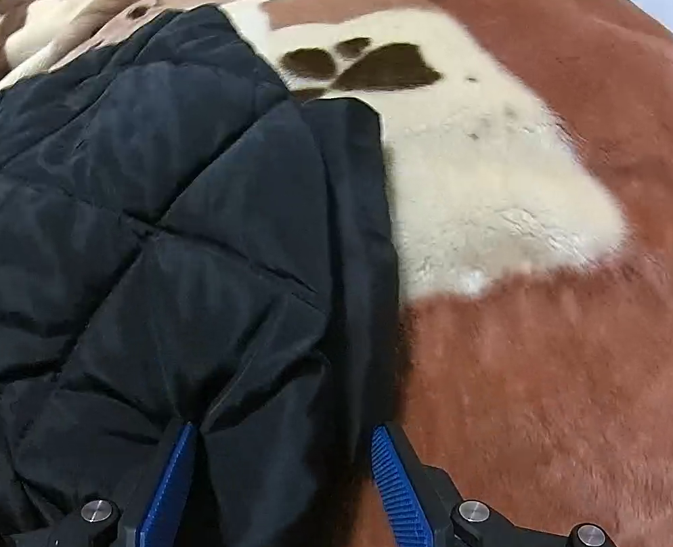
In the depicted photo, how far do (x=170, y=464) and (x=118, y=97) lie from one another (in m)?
0.144

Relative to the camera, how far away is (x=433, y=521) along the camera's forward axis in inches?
2.72

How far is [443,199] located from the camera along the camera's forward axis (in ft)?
0.605

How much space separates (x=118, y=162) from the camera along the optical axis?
131 millimetres

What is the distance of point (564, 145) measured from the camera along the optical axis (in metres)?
0.184

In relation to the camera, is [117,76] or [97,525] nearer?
[97,525]

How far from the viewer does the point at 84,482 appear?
0.098 m

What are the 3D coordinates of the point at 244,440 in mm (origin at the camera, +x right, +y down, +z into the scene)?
(-26, 47, 109)

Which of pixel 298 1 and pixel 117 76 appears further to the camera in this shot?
pixel 298 1

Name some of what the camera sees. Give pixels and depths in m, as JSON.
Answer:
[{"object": "blanket", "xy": [589, 313], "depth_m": 0.144}]

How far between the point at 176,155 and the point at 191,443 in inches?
3.80

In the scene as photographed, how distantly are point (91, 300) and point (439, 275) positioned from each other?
13.4 cm

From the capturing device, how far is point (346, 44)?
286 millimetres

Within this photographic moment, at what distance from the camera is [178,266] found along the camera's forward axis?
0.123 metres

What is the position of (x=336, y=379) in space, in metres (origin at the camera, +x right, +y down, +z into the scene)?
(0.000, 0.032, 0.125)

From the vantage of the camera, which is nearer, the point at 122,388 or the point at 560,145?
the point at 122,388

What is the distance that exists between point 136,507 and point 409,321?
0.123 m

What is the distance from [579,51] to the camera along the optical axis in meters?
0.212
